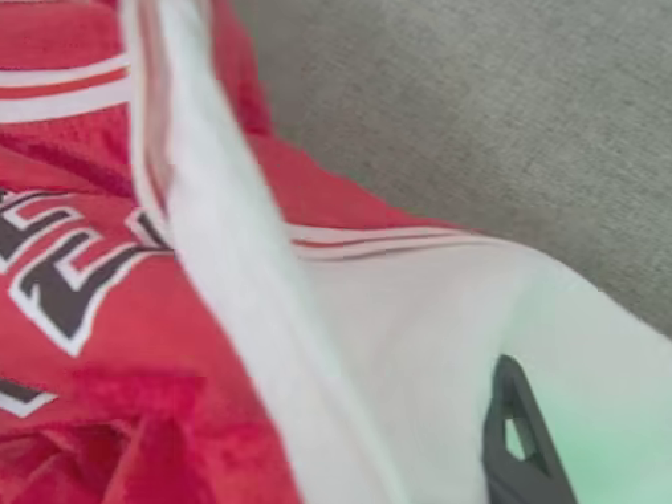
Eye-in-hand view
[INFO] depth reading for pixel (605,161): 17.1 cm
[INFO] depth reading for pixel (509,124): 18.0 cm
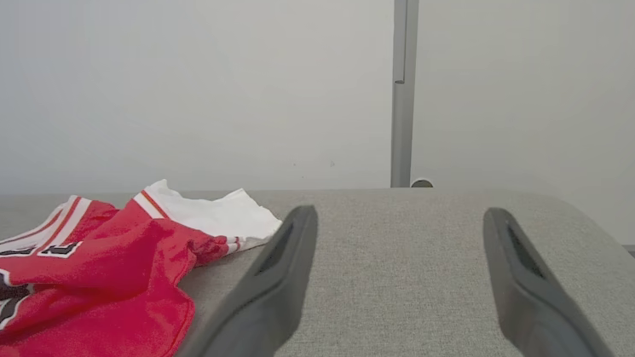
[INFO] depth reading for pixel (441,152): 73.3 cm
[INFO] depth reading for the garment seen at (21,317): 29.9 cm
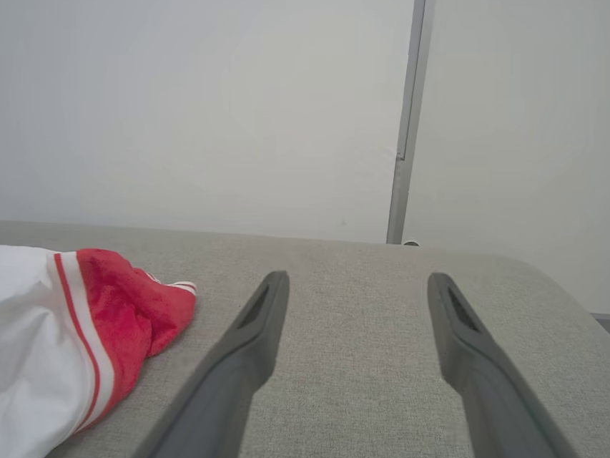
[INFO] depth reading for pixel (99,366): 25.4 cm
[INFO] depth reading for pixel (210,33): 61.3 cm
